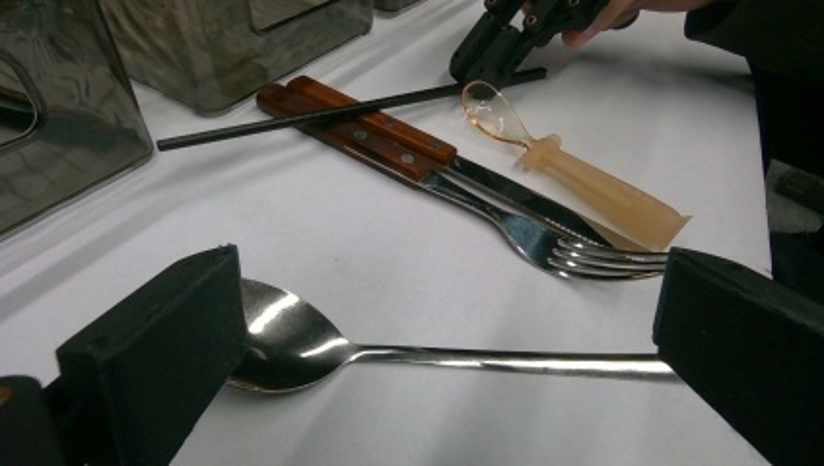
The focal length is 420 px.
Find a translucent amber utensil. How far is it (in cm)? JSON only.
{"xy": [648, 220], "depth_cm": 18.4}
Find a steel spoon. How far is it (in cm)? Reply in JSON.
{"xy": [302, 350], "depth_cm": 13.2}
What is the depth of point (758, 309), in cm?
6.8
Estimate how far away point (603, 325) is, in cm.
16.1
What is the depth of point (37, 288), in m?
0.140
